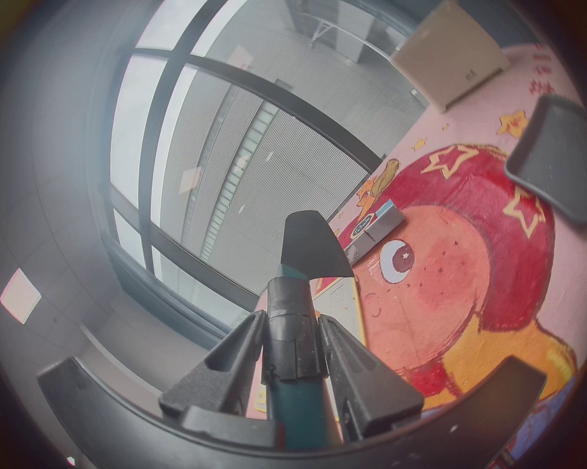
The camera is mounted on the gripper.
Question: Where along the depth axis is the knife seen at (x=312, y=244), counting from the camera, in cm?
Answer: about 13.7 centimetres

Question: What's the distance from my viewpoint to the spot at pixel (x=263, y=331), in cm?
Answer: about 7.2 centimetres

Question: Range to the spot at pixel (x=204, y=314), in cm?
Answer: about 152.2 centimetres

Question: Along the viewing direction, how far away is the spot at pixel (x=309, y=254), in cm?
Answer: about 12.8 centimetres

Question: what is the distance from camera to the spot at pixel (x=267, y=259) minus the distance to the spot at pixel (x=382, y=238)
Measure in cm.
Answer: about 93.7 centimetres

Question: The knife seen at (x=312, y=244) from the spot at pixel (x=382, y=238), distance, in cm?
Answer: about 14.3 centimetres

Question: Depth of the spot at pixel (x=380, y=205) from the viewer, in cm?
Answer: about 28.3 centimetres

Question: How far off is the spot at pixel (x=267, y=259) from the spot at pixel (x=263, y=331), in cm?
Answer: about 110.5 centimetres

